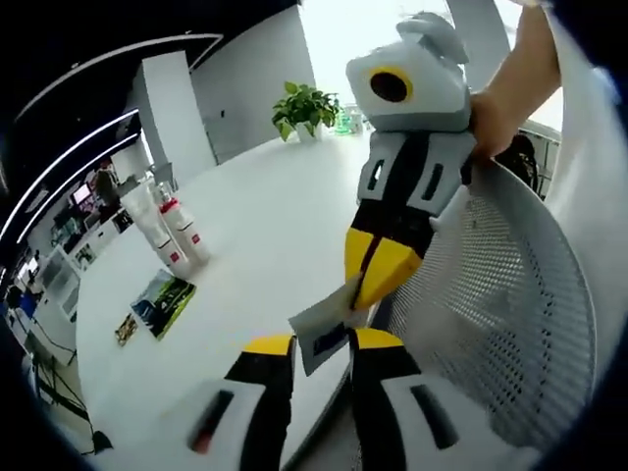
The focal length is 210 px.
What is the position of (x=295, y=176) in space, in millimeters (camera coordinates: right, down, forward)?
(-67, -184, 622)

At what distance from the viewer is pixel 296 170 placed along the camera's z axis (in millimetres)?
670

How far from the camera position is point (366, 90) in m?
0.10

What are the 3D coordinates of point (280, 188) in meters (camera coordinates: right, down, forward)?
(-0.103, -0.129, 0.559)

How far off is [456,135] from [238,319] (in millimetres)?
287

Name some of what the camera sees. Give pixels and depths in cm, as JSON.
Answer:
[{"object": "card", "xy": [316, 339], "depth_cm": 9.9}, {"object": "potted plant", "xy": [303, 107], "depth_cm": 87.8}, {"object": "white table", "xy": [274, 216], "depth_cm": 43.0}]

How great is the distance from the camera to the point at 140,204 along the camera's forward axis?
247 millimetres

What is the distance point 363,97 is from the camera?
110 millimetres

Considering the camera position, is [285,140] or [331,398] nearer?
[331,398]

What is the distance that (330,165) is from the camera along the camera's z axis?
25.29 inches

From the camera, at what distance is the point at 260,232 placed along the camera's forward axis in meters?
0.39

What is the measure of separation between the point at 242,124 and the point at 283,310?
129.36 inches

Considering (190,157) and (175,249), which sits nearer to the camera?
(175,249)

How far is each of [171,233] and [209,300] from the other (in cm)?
13.9

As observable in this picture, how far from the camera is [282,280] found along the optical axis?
278 mm

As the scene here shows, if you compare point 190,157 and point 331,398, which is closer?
point 331,398

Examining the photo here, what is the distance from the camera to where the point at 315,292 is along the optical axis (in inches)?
9.85

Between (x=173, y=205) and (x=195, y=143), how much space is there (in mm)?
2783
